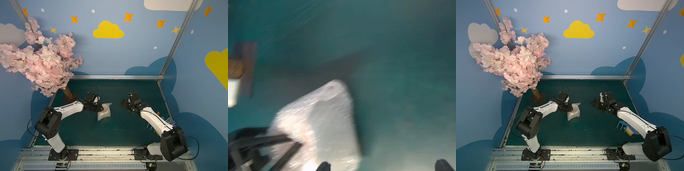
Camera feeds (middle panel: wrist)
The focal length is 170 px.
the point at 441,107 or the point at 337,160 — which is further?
the point at 337,160

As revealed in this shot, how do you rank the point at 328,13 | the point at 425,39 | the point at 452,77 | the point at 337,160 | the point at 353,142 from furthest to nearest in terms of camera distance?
1. the point at 328,13
2. the point at 353,142
3. the point at 337,160
4. the point at 425,39
5. the point at 452,77

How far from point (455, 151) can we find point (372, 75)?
0.148 m

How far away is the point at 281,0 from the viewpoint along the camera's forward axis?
457 millimetres

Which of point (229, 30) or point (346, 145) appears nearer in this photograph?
point (346, 145)

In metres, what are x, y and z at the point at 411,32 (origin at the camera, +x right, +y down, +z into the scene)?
(0.098, -0.070, 0.219)

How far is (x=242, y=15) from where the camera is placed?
61.2 centimetres

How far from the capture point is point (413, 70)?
0.215 meters

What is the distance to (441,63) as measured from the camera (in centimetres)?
19.0

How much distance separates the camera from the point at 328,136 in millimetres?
228

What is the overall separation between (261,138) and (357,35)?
0.193m

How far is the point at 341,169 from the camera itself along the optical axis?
0.226 m

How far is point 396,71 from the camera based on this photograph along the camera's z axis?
9.12 inches

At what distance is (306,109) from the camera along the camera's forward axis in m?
0.227

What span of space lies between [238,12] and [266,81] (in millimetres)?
304

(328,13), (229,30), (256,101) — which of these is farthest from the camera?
(229,30)

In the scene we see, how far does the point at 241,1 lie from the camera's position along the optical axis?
625 millimetres

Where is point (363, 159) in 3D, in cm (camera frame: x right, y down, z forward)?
(3.6, 10.9, 26.4)

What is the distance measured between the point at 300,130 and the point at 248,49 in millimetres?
433

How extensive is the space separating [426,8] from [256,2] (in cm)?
51.3

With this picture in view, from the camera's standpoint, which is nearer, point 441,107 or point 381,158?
point 441,107

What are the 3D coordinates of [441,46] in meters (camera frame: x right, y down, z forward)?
(0.126, -0.046, 0.191)

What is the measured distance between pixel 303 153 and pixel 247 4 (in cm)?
54.3
